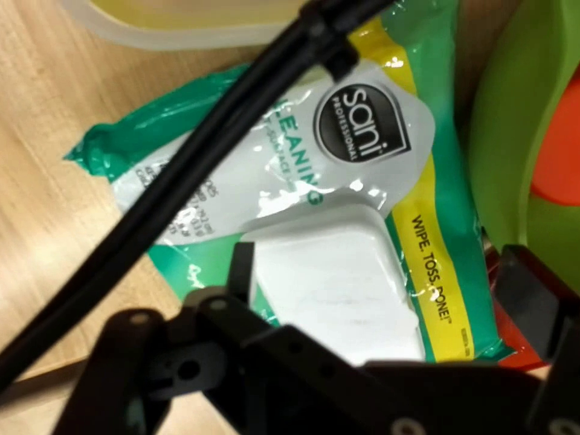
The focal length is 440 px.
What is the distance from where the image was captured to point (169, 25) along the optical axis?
0.480ft

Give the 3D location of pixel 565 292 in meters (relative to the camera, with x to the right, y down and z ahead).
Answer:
(0.080, 0.022, 0.127)

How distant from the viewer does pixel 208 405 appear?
0.307 meters

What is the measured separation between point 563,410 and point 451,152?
0.126m

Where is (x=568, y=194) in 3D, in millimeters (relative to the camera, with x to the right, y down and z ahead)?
(128, -10, 201)

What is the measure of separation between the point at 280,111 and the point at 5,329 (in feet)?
0.654

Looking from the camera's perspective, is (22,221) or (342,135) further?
(22,221)

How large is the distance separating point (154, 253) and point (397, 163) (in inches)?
4.36

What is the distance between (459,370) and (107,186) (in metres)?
0.180

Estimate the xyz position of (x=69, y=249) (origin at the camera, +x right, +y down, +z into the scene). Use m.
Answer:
(-0.113, 0.017, 0.230)

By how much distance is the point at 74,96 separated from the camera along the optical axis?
19.6 centimetres

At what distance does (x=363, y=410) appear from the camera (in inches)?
2.93

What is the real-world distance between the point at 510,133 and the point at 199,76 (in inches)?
5.18

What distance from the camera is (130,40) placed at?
14.3 centimetres

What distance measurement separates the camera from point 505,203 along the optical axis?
166mm

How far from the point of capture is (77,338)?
0.257 meters

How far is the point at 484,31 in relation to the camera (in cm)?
20.3

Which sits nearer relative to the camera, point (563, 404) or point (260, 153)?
point (563, 404)

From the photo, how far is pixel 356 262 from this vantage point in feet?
0.584

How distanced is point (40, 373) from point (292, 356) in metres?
0.241

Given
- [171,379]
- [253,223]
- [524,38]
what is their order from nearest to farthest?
1. [171,379]
2. [524,38]
3. [253,223]

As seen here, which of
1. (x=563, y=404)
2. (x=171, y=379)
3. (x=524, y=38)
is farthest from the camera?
(x=524, y=38)

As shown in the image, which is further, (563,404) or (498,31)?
(498,31)
